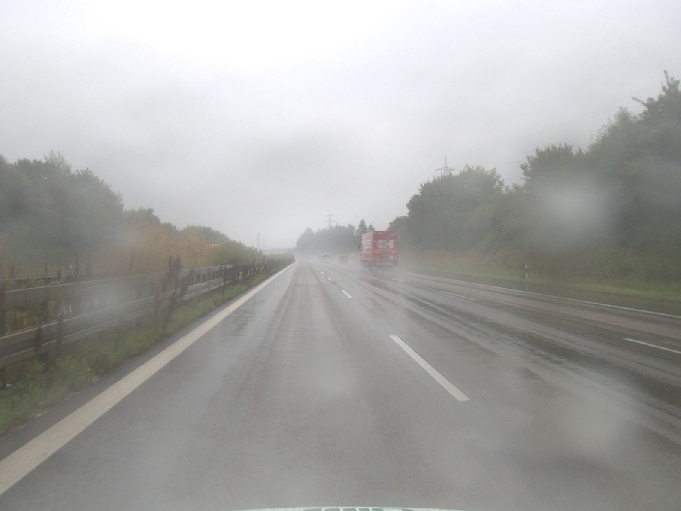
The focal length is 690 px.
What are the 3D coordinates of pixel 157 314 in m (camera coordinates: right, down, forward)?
(-3.65, 1.13, 13.74)

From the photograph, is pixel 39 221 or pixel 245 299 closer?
pixel 245 299

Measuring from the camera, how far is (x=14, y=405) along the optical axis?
21.3 ft

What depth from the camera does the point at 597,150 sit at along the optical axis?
46.7 meters

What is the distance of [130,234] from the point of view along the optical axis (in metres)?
18.6

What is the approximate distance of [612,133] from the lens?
4495 centimetres

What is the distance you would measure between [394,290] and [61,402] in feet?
210

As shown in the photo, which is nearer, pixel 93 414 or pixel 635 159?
pixel 93 414

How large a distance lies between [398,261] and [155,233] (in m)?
52.5

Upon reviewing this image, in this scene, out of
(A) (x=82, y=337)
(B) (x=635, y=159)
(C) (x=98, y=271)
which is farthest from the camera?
(B) (x=635, y=159)

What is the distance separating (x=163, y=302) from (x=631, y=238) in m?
34.5

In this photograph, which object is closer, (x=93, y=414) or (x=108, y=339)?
(x=93, y=414)

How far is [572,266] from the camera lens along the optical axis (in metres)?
44.5

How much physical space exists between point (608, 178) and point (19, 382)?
136 ft

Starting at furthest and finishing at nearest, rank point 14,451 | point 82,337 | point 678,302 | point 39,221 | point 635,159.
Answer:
point 39,221
point 635,159
point 678,302
point 82,337
point 14,451

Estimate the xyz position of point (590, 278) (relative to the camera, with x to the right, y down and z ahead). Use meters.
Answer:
(14.49, 1.28, 40.67)

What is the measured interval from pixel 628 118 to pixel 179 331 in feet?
134

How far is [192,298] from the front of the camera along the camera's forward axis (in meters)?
17.9

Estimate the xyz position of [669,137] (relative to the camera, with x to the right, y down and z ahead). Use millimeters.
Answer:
(18331, -6273, 39121)

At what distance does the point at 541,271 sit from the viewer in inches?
1925

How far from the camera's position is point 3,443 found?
5581mm

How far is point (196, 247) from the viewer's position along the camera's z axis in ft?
83.1

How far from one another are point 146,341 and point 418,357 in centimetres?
444
